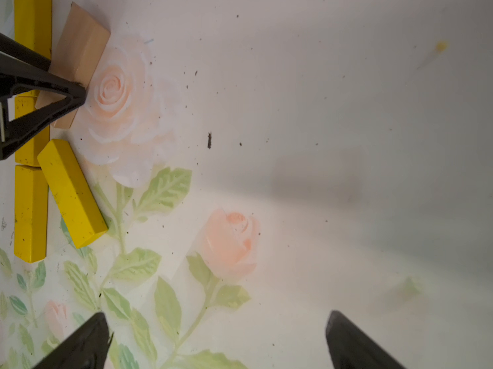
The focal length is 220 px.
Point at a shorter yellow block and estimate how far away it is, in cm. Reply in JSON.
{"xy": [75, 200], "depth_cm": 19.7}
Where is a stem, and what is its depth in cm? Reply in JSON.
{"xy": [167, 364], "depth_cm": 19.3}
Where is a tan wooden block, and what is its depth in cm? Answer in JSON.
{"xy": [77, 52], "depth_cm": 18.8}
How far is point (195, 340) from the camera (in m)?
0.180
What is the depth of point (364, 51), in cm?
12.1
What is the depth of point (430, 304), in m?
0.119
